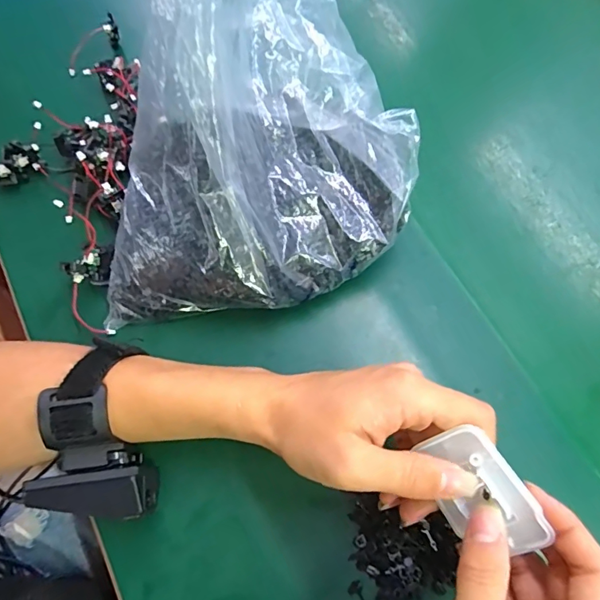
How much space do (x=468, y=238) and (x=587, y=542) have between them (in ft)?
0.751

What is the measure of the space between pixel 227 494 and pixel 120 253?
17.6cm

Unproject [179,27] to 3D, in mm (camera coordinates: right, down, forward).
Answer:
(-59, -134, 233)

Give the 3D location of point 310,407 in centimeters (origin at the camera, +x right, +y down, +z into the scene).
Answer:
(0.6, 5.4, 22.3)

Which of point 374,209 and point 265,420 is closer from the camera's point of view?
point 265,420

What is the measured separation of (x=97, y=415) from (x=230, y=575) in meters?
0.126

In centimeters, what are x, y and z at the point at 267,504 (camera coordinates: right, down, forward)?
(-2.1, 12.9, 27.9)

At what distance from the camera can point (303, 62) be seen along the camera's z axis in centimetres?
30.6

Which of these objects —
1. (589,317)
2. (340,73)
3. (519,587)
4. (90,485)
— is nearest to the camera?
(519,587)

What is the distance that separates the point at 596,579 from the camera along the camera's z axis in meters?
0.182

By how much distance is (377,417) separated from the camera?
0.207 m

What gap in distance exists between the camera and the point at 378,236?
0.996ft

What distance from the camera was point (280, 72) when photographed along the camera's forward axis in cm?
30.5

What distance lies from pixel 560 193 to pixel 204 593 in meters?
0.408

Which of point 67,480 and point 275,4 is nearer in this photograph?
point 67,480

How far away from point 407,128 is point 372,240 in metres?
0.075

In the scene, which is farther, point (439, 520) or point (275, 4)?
point (275, 4)

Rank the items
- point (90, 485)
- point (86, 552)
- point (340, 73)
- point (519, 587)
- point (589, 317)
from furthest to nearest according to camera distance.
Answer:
point (86, 552)
point (589, 317)
point (340, 73)
point (90, 485)
point (519, 587)

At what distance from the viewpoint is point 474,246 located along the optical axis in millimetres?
354

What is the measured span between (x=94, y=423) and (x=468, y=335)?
0.812ft

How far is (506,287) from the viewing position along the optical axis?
13.39 inches

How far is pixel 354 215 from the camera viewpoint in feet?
1.002

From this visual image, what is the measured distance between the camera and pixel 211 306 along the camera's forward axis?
0.316 meters
